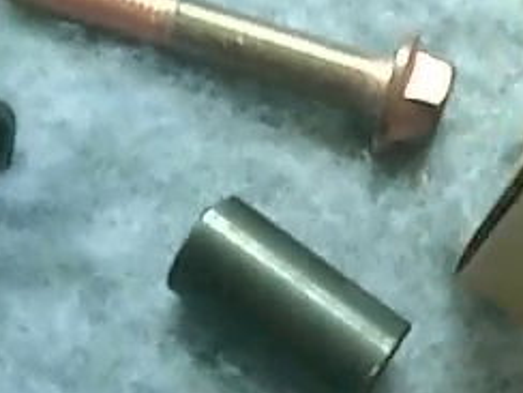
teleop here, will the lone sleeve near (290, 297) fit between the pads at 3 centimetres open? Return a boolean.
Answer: True
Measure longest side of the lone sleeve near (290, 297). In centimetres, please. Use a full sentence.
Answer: The longest visible dimension of the lone sleeve near (290, 297) is 3.5 centimetres.
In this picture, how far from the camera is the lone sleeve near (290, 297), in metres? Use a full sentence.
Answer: From the viewpoint of this photo, the lone sleeve near (290, 297) is 0.139 metres away.
